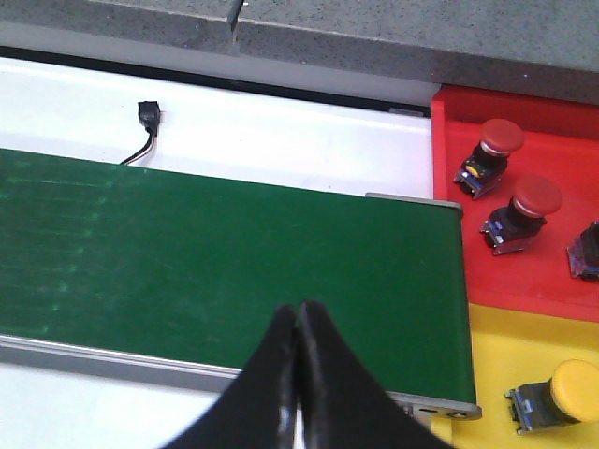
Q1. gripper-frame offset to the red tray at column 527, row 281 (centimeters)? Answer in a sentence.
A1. In the end effector's own frame, reaching the red tray at column 527, row 281 takes a move of 19.8 cm right, 12.8 cm down and 26.6 cm forward.

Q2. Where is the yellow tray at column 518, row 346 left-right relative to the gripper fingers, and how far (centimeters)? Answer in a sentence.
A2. I need to move sideways to line up with the yellow tray at column 518, row 346, and the move is 17.5 cm right.

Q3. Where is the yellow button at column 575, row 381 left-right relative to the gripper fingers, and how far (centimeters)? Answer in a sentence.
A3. I need to move sideways to line up with the yellow button at column 575, row 381, and the move is 16.9 cm right.

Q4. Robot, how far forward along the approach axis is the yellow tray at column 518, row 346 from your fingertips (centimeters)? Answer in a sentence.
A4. Looking down the gripper's axis, the fingertips are behind the yellow tray at column 518, row 346 by 21.7 cm.

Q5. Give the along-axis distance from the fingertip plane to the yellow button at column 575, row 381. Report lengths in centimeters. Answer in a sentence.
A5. Along where the gripper points, the separation between its tips and the yellow button at column 575, row 381 is 13.7 cm.

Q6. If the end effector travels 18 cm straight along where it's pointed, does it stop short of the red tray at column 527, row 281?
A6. yes

